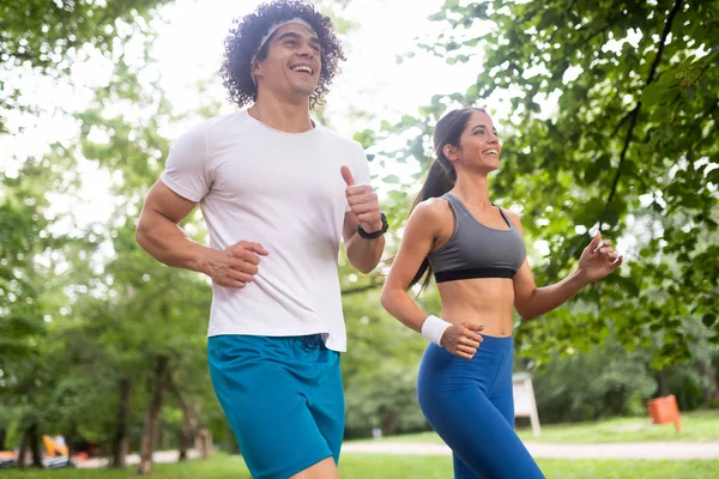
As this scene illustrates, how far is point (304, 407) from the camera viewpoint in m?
2.46

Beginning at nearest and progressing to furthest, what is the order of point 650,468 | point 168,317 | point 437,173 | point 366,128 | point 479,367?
point 479,367
point 437,173
point 366,128
point 650,468
point 168,317

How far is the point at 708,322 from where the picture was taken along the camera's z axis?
22.8 feet

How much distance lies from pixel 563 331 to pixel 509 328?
5.04 meters

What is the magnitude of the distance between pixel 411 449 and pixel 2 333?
14.7m

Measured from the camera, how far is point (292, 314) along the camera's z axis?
100 inches

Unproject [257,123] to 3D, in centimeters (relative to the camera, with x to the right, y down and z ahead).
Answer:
(-35, -39, 278)

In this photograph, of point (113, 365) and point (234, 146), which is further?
point (113, 365)

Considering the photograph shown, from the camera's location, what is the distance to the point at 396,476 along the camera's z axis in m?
15.0

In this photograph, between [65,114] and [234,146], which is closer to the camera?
[234,146]

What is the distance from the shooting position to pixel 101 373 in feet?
78.7

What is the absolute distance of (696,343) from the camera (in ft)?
85.7

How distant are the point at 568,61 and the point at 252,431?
5.04 meters

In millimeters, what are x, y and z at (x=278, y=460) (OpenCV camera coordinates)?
(-234, 639, 2359)

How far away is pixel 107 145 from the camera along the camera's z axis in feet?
48.6

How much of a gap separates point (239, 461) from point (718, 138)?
2385cm

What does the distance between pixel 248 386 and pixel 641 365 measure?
96.0 ft

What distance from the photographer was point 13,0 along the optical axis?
26.6 ft

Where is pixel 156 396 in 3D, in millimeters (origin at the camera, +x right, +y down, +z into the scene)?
(-5581, 4330, 22438)

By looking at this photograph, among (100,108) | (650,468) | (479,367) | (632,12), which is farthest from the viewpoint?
(100,108)

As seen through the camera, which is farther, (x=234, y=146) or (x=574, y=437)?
(x=574, y=437)

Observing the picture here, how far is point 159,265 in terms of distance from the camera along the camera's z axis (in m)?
17.5

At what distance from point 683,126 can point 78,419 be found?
70.3 feet
